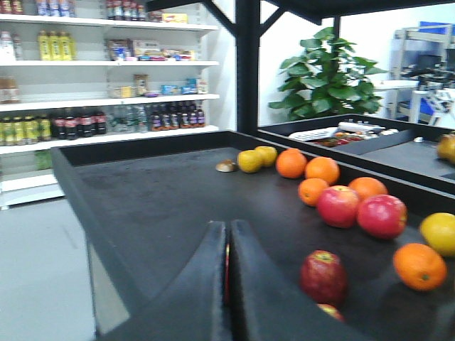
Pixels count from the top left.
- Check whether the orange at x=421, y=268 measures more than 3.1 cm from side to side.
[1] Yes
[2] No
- 1
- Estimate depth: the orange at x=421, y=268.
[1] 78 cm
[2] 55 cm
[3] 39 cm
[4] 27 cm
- 2
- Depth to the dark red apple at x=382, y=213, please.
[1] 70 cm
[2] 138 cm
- 1
